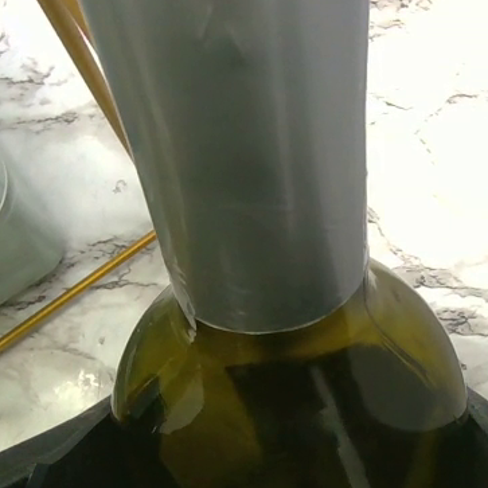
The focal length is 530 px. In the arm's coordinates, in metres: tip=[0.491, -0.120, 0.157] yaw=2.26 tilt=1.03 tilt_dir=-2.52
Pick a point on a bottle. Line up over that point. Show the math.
Bottle: at (288, 403)
Going straight down, the gripper lands at: (303, 388)
Offset right in the picture: about -0.006 m
Offset up in the picture: about -0.004 m
Picture right, in the arm's axes = (cos(yaw), sin(yaw)) = (cos(2.26), sin(2.26)) = (-0.636, 0.772)
Picture up, in the arm's axes = (-sin(yaw), cos(yaw)) = (-0.772, -0.636)
Move = offset right * picture right + offset up * picture up = -0.006 * (-0.636, 0.772) + (-0.004) * (-0.772, -0.636) = (0.007, -0.002) m
New position = tip + move = (0.491, -0.120) + (0.007, -0.002) = (0.498, -0.122) m
Distance to move = sqrt(0.007^2 + (-0.002)^2) = 0.007 m
Already lined up (within 0.02 m)? 0.007 < 0.02, so yes
